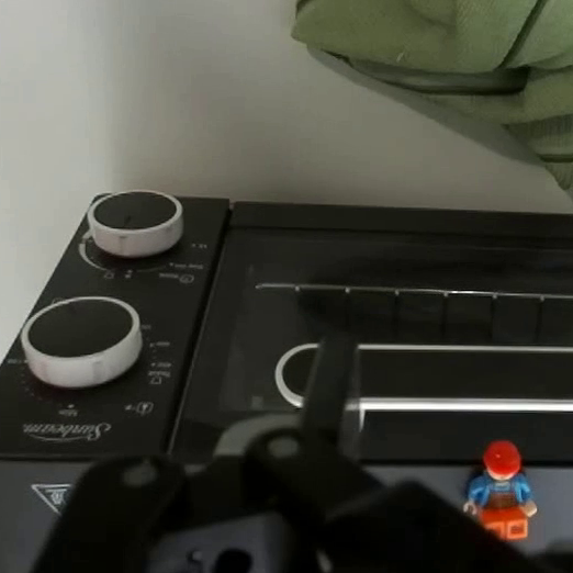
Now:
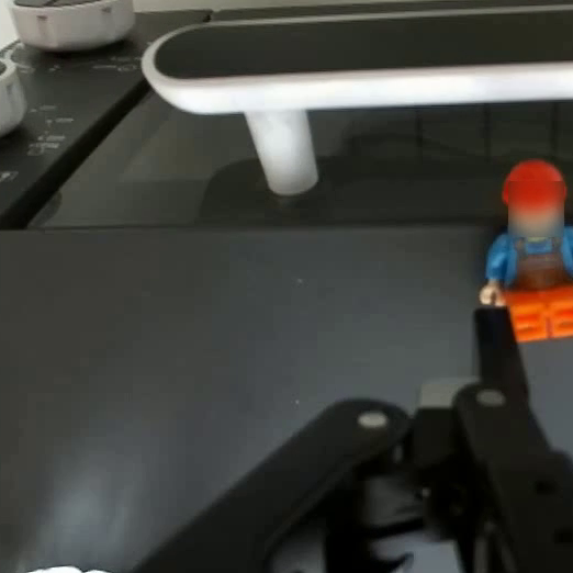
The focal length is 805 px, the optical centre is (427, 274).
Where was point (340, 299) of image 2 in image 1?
hidden
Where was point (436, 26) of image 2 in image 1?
[449, 360]
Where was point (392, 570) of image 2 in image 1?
on the gripper
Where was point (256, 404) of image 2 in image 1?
hidden
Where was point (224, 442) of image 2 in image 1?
out of view
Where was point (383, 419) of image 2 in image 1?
on the gripper
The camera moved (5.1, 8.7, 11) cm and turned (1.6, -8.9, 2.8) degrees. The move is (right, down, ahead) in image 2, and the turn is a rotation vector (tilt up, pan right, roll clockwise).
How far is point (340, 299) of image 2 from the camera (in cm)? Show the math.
Match in image 1: hidden, so can't triangulate
Depth by eye: about 18.4 cm
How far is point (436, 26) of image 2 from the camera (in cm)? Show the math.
Match in image 1: (449, 360)
Lens distortion: small
Without the rotation = (449, 360) rotated by (-1.6, 8.9, -2.8) degrees = (581, 380)
Disparity in y = 380 - 26 = 354 px
Pixels from centre = 380 - 274 = 106 px
Depth = (focal length * move down - pixels from centre * move ahead) / disparity = (805 * 8.7 - 106 * 11) / 354 = (7003.5 - 1166) / 354 = 5837.5 / 354 = 16.5 cm
